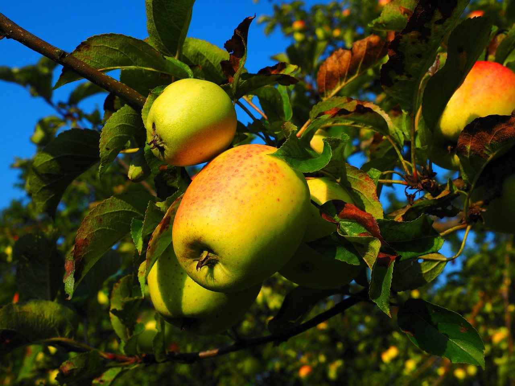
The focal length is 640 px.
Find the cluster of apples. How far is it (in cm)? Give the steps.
Position in the image: (232, 215)
Edge pixels: (193, 79), (253, 301)
Apparent span = √((253 − 193)² + (301 − 79)²) = 230 px
Physical span ≈ 11.4 cm
Depth = focal length × physical span / apparent span = 640 × 11.4 / 230 = 31.7 cm
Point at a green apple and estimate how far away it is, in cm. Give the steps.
Position in the image: (241, 219)
Edge pixels: (196, 282), (282, 161)
Apparent span = √((282 − 196)² + (282 − 161)²) = 148 px
Physical span ≈ 7.1 cm
Depth = focal length × physical span / apparent span = 640 × 7.1 / 148 = 30.7 cm
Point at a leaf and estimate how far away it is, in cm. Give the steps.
Position in the image: (121, 57)
Edge pixels: (69, 54), (187, 66)
Apparent span = √((187 − 69)² + (66 − 54)²) = 119 px
Physical span ≈ 6.5 cm
Depth = focal length × physical span / apparent span = 640 × 6.5 / 119 = 35.0 cm
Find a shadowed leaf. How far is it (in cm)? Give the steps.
Position in the image: (441, 332)
Edge pixels: (400, 309), (483, 356)
Apparent span = √((483 − 400)² + (356 − 309)²) = 95 px
Physical span ≈ 5.2 cm
Depth = focal length × physical span / apparent span = 640 × 5.2 / 95 = 35.0 cm
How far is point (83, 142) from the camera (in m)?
0.416
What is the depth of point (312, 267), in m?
0.343
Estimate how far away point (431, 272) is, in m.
0.379
